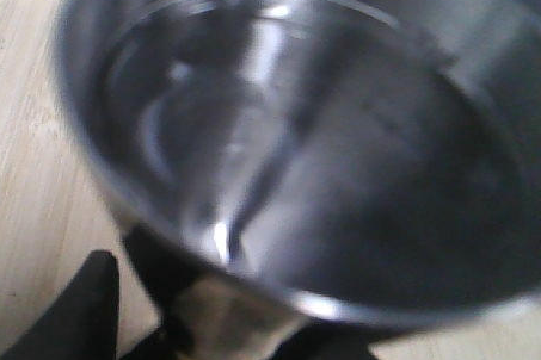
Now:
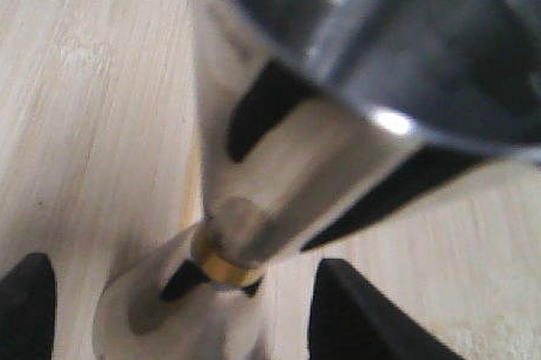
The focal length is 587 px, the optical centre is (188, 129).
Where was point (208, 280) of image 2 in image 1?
out of view
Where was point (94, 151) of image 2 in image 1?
[70, 230]
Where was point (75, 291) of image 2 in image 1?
out of view
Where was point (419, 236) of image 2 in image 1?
hidden
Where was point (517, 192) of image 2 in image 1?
hidden
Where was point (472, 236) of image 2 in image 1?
hidden
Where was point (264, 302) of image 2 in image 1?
out of view
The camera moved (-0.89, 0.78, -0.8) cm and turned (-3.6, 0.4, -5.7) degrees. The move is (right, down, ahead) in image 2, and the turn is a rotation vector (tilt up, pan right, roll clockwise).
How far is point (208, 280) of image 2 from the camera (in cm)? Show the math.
Same point in image 1: out of view, so can't triangulate
Depth ≈ 10.6 cm
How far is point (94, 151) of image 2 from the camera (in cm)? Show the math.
Same point in image 1: (70, 230)
Lens distortion: small
Corrected for the turn = (70, 230) rotated by (3.6, -0.4, 5.7) degrees = (59, 180)
Parallax in x = 59 − 94 = -35 px
Pixels from centre = 59 − 188 = -129 px
Depth = (focal length × move right − pixels from centre × move ahead) ÷ parallax = (587 × (-0.89) − (-129) × (-0.8)) ÷ (-35) = (-522.43 − 103.2) ÷ (-35) = -625.63 ÷ (-35) = 17.9 cm
